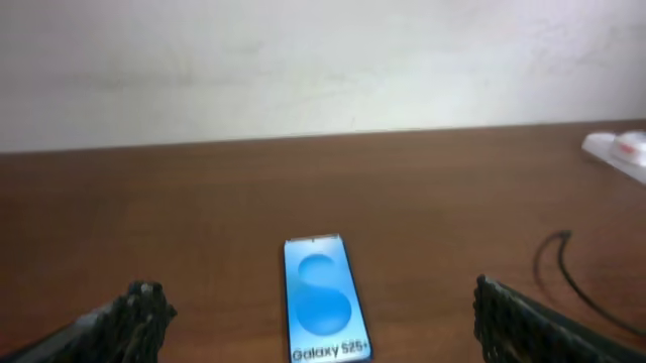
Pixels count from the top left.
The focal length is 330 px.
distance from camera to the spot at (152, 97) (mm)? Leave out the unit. 583
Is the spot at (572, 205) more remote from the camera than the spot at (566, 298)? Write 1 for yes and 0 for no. 1
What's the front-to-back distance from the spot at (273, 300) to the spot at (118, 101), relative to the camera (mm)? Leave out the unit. 235
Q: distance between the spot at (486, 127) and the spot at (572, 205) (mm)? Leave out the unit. 262
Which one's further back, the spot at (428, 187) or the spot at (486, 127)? spot at (486, 127)
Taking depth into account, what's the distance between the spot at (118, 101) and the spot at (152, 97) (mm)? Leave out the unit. 61
